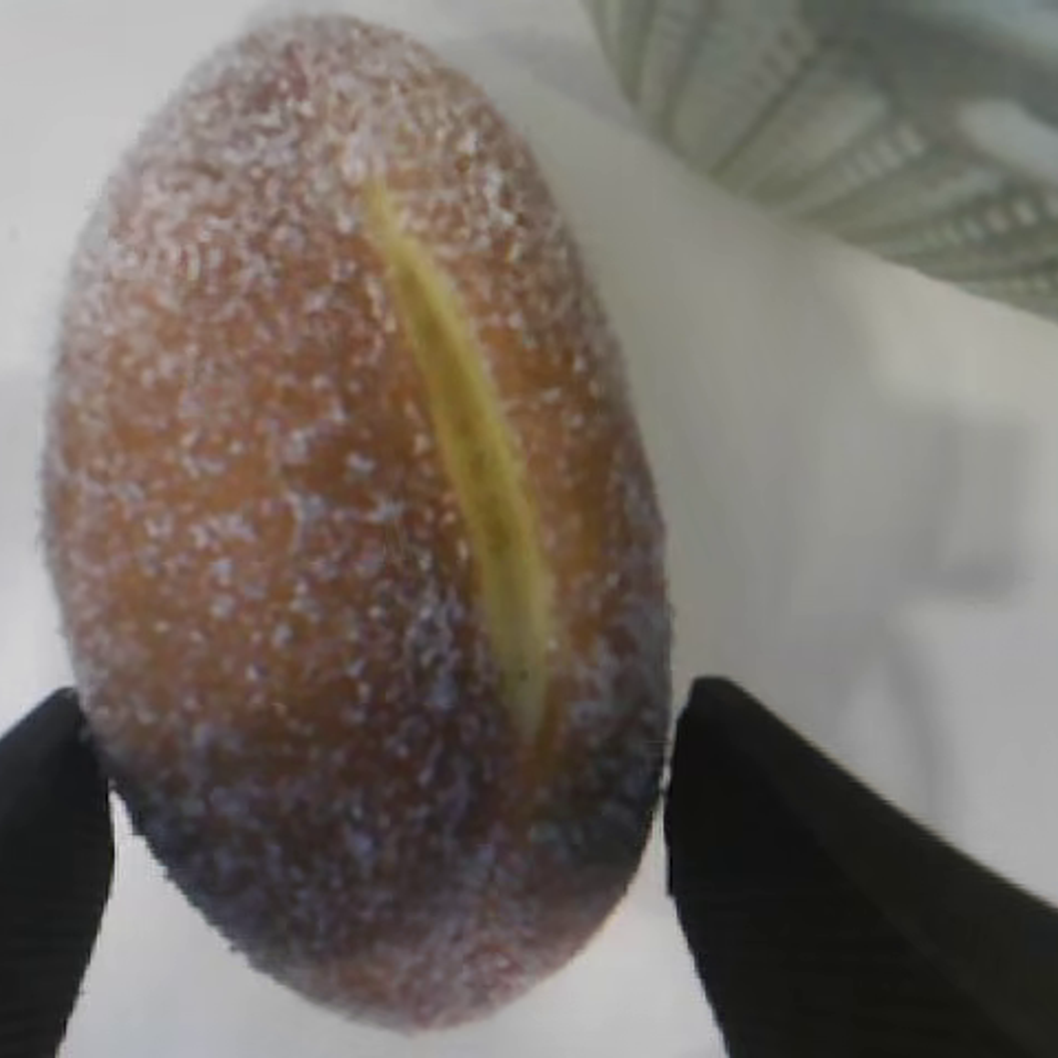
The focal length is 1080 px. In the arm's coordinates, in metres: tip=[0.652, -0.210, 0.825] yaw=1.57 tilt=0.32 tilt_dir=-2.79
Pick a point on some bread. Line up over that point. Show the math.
Bread: pixel (349, 508)
Going straight down, the gripper lands at: (383, 713)
Offset right in the picture: about 0.000 m
Offset up in the picture: about 0.026 m
Picture right, in the arm's axes = (cos(yaw), sin(yaw)) = (cos(1.57), sin(1.57)) = (0.001, 1.000)
Picture up, in the arm's axes = (-sin(yaw), cos(yaw)) = (-1.000, 0.001)
Move = offset right * picture right + offset up * picture up = 0.000 * (0.001, 1.000) + 0.026 * (-1.000, 0.001) = (-0.026, 0.000) m
Goal = tip + move = (0.652, -0.210) + (-0.026, 0.000) = (0.626, -0.210) m
Length of the move = sqrt((-0.026)^2 + 0.000^2) = 0.026 m
Lined up before the move (within 0.02 m)? 0.026 >= 0.02, so no
